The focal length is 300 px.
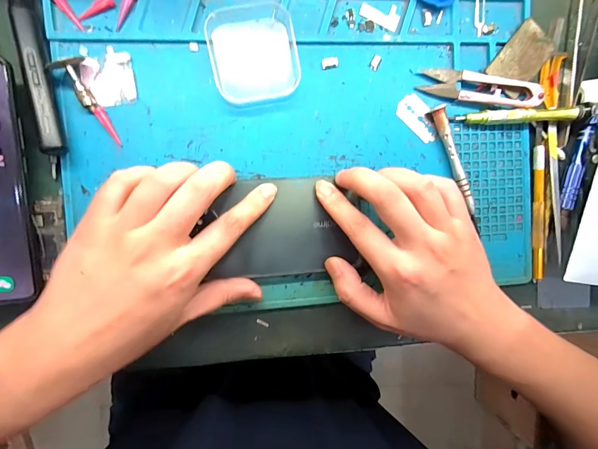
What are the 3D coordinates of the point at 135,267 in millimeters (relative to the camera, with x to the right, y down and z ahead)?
(-93, 24, 172)

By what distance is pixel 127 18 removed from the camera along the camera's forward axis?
0.725ft

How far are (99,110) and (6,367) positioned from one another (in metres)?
0.170

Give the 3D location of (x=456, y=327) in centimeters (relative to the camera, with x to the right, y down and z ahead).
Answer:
(10.7, 7.0, 20.6)

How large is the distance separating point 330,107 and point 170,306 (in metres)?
0.187

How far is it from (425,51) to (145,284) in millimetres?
273

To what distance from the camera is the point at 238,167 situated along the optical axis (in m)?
0.238

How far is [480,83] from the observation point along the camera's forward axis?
0.256 meters

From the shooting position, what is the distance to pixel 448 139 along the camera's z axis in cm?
24.6

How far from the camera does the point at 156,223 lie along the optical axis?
17.8cm

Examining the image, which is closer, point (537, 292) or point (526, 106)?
point (526, 106)

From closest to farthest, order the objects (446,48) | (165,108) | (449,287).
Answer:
(449,287) < (165,108) < (446,48)

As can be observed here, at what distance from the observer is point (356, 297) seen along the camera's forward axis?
22.2 centimetres

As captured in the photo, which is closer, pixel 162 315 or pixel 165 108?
pixel 162 315

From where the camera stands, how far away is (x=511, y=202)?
266mm

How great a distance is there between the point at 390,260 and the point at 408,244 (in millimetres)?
16

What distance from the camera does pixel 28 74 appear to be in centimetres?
20.2

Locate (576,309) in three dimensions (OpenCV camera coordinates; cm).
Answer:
(25.7, 7.9, 28.0)

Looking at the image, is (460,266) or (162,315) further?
(460,266)

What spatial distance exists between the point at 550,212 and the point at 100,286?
13.69 inches

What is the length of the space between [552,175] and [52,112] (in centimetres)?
39.5

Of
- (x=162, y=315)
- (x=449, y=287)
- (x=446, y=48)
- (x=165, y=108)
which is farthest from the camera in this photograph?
(x=446, y=48)

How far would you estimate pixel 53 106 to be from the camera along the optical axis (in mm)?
209
